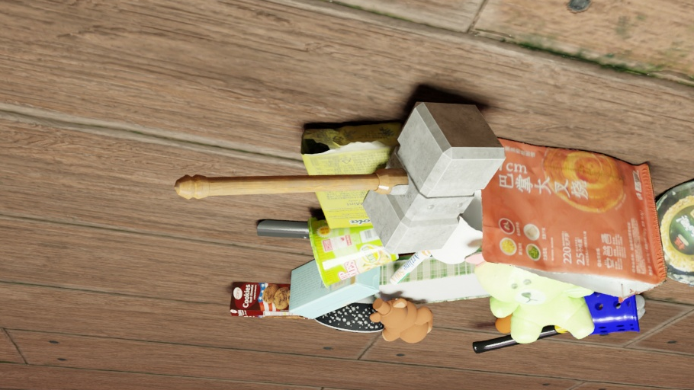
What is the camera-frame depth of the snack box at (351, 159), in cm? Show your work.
Opposite edges: (351, 125), (351, 227)
Actual size parallel to the image plane ~ 12.4 cm
Size in pixels = 227 - 125 = 102 px
Focal length ~ 700 px
Distance = focal length * actual size / size in pixels = 700 * 12.4 / 102 = 85.1 cm
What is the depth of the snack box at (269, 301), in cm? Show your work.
Opposite edges: (231, 314), (301, 316)
Actual size parallel to the image plane ~ 12.2 cm
Size in pixels = sqrt((301 - 231)**2 + (316 - 314)**2) = 70 px
Distance = focal length * actual size / size in pixels = 700 * 12.2 / 70 = 122.0 cm
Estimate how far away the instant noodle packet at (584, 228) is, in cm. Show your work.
Opposite edges: (482, 219), (658, 221)
Actual size parallel to the image plane ~ 20.5 cm
Size in pixels = sqrt((658 - 482)**2 + (221 - 219)**2) = 176 px
Distance = focal length * actual size / size in pixels = 700 * 20.5 / 176 = 81.5 cm
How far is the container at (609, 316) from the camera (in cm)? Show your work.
Opposite edges: (584, 299), (641, 299)
Actual size parallel to the image plane ~ 9.9 cm
Size in pixels = 641 - 584 = 57 px
Distance = focal length * actual size / size in pixels = 700 * 9.9 / 57 = 121.6 cm
